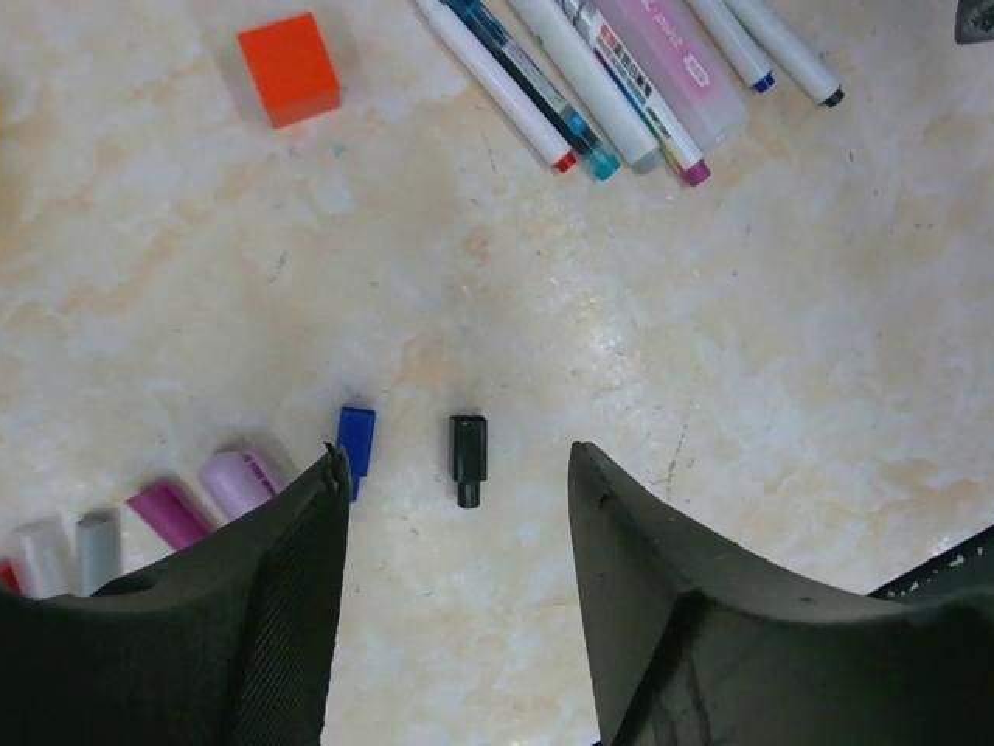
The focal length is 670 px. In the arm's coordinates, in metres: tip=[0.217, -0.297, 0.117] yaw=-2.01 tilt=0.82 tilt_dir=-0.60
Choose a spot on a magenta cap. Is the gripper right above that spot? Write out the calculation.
Magenta cap: pixel (236, 477)
Spot straight below the gripper: (417, 407)
Offset right in the image ~ -0.063 m
Offset up in the image ~ -0.021 m
Image right, in the arm's axes = (cos(yaw), sin(yaw)) = (cos(-2.01), sin(-2.01)) = (-0.425, -0.905)
Image up, in the arm's axes = (-sin(yaw), cos(yaw)) = (0.905, -0.425)
Move = offset right * image right + offset up * image up = -0.063 * (-0.425, -0.905) + (-0.021) * (0.905, -0.425) = (0.008, 0.066) m
Target = tip + move = (0.217, -0.297) + (0.008, 0.066) = (0.225, -0.231) m
Length of the move = sqrt(0.008**2 + 0.066**2) = 0.066 m
Lined up (within 0.02 m)? 0.066 >= 0.02, so no
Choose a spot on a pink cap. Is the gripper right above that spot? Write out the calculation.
Pink cap: pixel (698, 171)
Spot straight below the gripper: (417, 407)
Offset right in the image ~ 0.105 m
Offset up in the image ~ 0.089 m
Image right, in the arm's axes = (cos(yaw), sin(yaw)) = (cos(-2.01), sin(-2.01)) = (-0.425, -0.905)
Image up, in the arm's axes = (-sin(yaw), cos(yaw)) = (0.905, -0.425)
Move = offset right * image right + offset up * image up = 0.105 * (-0.425, -0.905) + 0.089 * (0.905, -0.425) = (0.036, -0.133) m
Target = tip + move = (0.217, -0.297) + (0.036, -0.133) = (0.253, -0.430) m
Length of the move = sqrt(0.036**2 + (-0.133)**2) = 0.138 m
Lined up (within 0.02 m)? 0.138 >= 0.02, so no
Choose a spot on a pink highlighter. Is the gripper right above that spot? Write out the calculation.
Pink highlighter: pixel (657, 30)
Spot straight below the gripper: (417, 407)
Offset right in the image ~ 0.085 m
Offset up in the image ~ 0.137 m
Image right, in the arm's axes = (cos(yaw), sin(yaw)) = (cos(-2.01), sin(-2.01)) = (-0.425, -0.905)
Image up, in the arm's axes = (-sin(yaw), cos(yaw)) = (0.905, -0.425)
Move = offset right * image right + offset up * image up = 0.085 * (-0.425, -0.905) + 0.137 * (0.905, -0.425) = (0.088, -0.135) m
Target = tip + move = (0.217, -0.297) + (0.088, -0.135) = (0.305, -0.432) m
Length of the move = sqrt(0.088**2 + (-0.135)**2) = 0.161 m
Lined up (within 0.02 m)? 0.161 >= 0.02, so no
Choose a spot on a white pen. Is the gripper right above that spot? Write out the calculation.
White pen: pixel (455, 34)
Spot straight below the gripper: (417, 407)
Offset right in the image ~ 0.012 m
Offset up in the image ~ 0.133 m
Image right, in the arm's axes = (cos(yaw), sin(yaw)) = (cos(-2.01), sin(-2.01)) = (-0.425, -0.905)
Image up, in the arm's axes = (-sin(yaw), cos(yaw)) = (0.905, -0.425)
Move = offset right * image right + offset up * image up = 0.012 * (-0.425, -0.905) + 0.133 * (0.905, -0.425) = (0.115, -0.067) m
Target = tip + move = (0.217, -0.297) + (0.115, -0.067) = (0.332, -0.364) m
Length of the move = sqrt(0.115**2 + (-0.067)**2) = 0.133 m
Lined up (within 0.02 m)? 0.133 >= 0.02, so no
